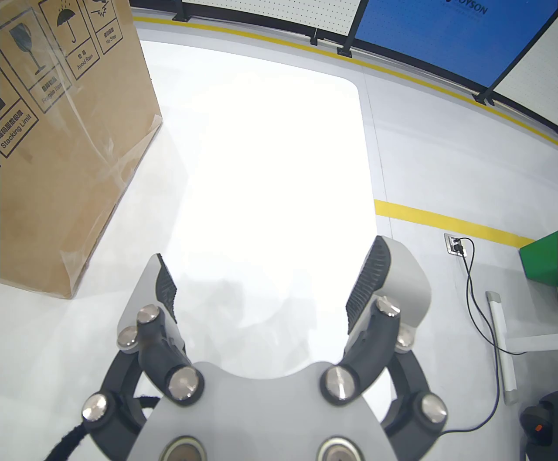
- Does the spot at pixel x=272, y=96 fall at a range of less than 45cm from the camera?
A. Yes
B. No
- A.
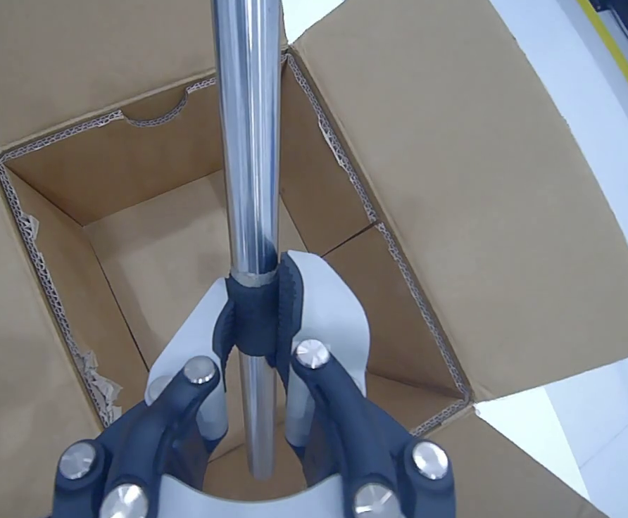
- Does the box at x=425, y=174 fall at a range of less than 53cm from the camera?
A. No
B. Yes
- B.
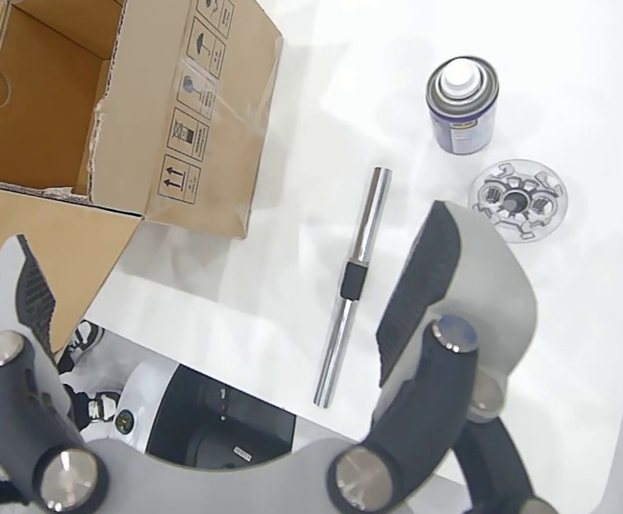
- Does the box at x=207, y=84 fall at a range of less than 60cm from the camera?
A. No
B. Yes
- B.
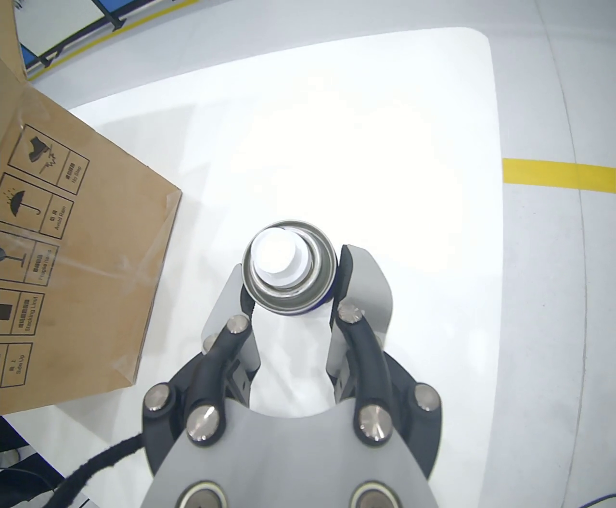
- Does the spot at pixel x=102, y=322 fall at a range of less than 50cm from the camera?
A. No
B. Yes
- B.
